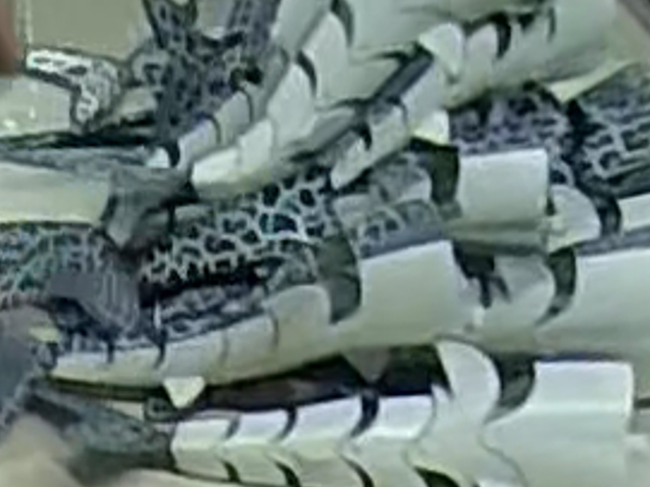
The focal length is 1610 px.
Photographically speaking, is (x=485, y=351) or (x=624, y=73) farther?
(x=624, y=73)

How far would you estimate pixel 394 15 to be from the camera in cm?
58.5

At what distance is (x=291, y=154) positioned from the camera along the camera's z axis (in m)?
0.58

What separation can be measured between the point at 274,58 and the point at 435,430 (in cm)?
15.8

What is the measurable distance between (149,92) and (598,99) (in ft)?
0.61

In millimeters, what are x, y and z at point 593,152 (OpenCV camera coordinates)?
(98, -34, 613)

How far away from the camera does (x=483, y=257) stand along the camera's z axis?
559 millimetres

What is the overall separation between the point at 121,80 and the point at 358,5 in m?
0.17

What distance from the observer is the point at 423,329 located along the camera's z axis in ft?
1.74

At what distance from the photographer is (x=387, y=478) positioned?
53.2 cm

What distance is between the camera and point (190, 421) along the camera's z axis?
1.733 ft

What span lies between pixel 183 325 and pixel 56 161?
149 mm

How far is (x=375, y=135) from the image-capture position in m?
0.57

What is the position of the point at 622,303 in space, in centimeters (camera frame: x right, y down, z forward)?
(9.5, 1.9, 54.3)

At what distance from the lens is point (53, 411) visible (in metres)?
0.53

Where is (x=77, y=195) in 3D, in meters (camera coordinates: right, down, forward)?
(-0.098, -0.019, 0.636)

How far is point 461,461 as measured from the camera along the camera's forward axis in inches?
20.95

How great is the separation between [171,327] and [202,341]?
0.059 ft

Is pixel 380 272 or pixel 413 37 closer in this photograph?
pixel 380 272

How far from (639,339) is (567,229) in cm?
5.0

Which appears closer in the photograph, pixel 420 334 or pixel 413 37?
pixel 420 334
